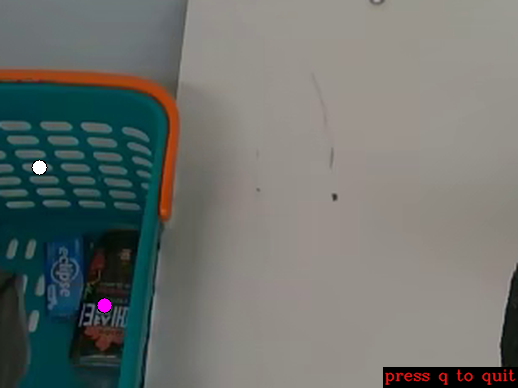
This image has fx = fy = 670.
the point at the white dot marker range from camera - 59.9 cm
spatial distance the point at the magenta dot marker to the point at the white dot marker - 14.3 cm
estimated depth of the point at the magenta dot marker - 54.7 cm
